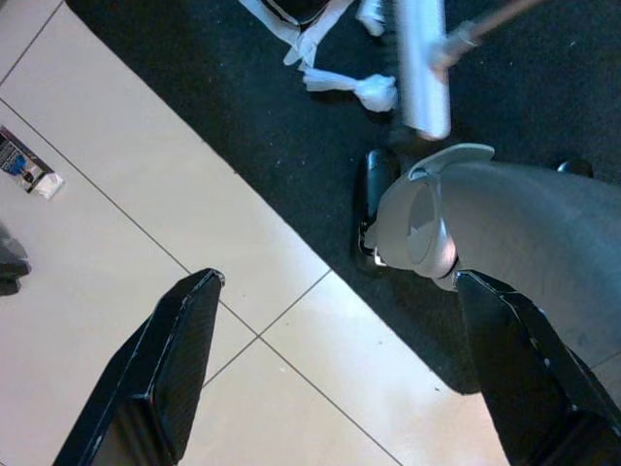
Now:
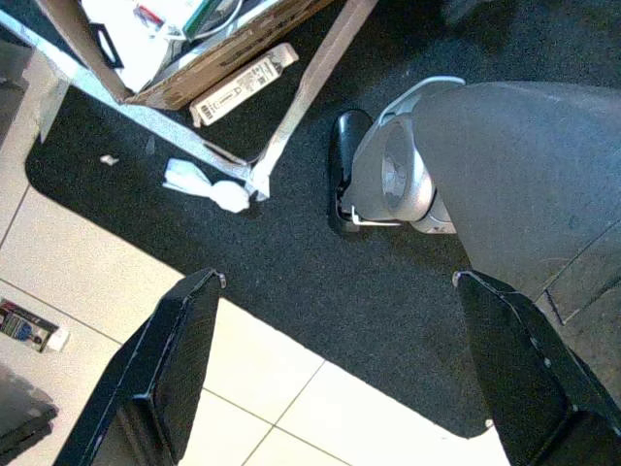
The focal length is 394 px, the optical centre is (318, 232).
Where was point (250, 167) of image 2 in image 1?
[300, 30]
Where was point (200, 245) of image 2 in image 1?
[227, 107]
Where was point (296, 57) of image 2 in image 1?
out of view
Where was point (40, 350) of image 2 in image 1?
[28, 191]
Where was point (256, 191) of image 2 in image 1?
[300, 60]
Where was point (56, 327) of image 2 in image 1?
[51, 171]
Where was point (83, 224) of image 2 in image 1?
[109, 59]
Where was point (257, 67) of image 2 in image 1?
out of view
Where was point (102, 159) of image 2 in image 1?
out of view
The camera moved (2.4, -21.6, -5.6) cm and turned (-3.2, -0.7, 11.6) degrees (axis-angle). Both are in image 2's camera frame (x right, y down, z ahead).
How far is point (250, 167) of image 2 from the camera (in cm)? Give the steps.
Same point in image 1: (300, 30)
Lens distortion: small
Corrected for the turn = (300, 30) rotated by (3.2, 0.7, -11.6) degrees = (261, 9)
Shift in y = 9 − 167 = -158 px
Pixels from centre = 9 − 232 = -223 px
Depth = (focal length × move down − pixels from centre × move ahead) ÷ shift = (394 × (-21.6) − (-223) × (-5.6)) ÷ (-158) = (-8510.4 − 1248.8) ÷ (-158) = -9759.2 ÷ (-158) = 61.8 cm
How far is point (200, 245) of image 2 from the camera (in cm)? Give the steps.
Same point in image 1: (227, 107)
Lens distortion: small
Corrected for the turn = (227, 107) rotated by (3.2, 0.7, -11.6) degrees = (205, 104)
Shift in y = 104 − 245 = -141 px
Pixels from centre = 104 − 232 = -128 px
Depth = (focal length × move down − pixels from centre × move ahead) ÷ shift = (394 × (-21.6) − (-128) × (-5.6)) ÷ (-141) = (-8510.4 − 716.8) ÷ (-141) = -9227.2 ÷ (-141) = 65.4 cm
